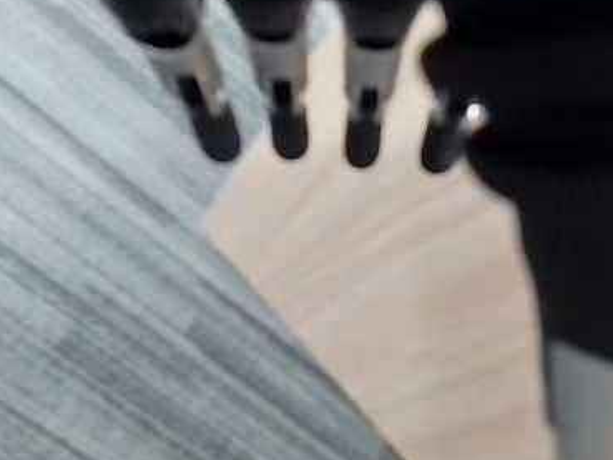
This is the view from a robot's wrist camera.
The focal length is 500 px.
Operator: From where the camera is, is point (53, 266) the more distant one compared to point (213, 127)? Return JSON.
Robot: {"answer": true}
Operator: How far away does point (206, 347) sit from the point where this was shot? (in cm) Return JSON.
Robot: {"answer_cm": 48.8}
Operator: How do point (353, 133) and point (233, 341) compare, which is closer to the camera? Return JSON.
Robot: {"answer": "point (353, 133)"}
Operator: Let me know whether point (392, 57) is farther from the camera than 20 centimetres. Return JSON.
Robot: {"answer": false}
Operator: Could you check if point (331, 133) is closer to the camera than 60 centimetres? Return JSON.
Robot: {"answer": true}
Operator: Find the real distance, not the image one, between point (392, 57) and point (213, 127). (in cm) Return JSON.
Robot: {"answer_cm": 6.3}
